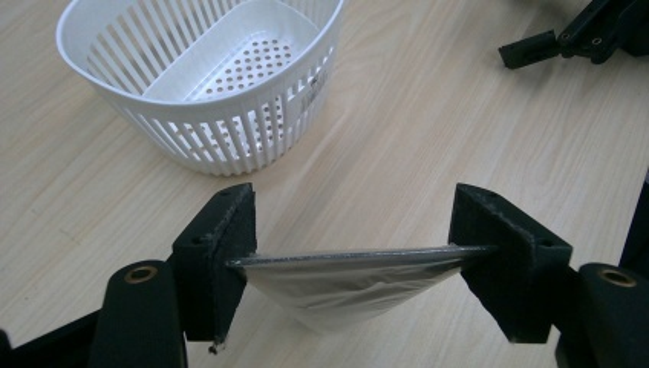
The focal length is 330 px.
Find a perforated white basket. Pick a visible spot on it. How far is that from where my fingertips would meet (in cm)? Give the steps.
Where the fingertips would meet: at (354, 203), depth ≈ 11.2 cm
Perforated white basket: at (208, 68), depth ≈ 26.6 cm
Ahead = object depth - fingertip depth = 26.6 - 11.2 = 15.4 cm
Right of the fingertips ≈ -10.3 cm
Down from the fingertips ≈ -9.9 cm
Total distance = sqrt(ahead^2 + right^2 + down^2) = sqrt(15.4^2 + (-10.3)^2 + (-9.9)^2) = 21.0 cm
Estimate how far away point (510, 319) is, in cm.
7.5
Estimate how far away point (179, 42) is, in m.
0.234
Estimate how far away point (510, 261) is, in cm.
7.5
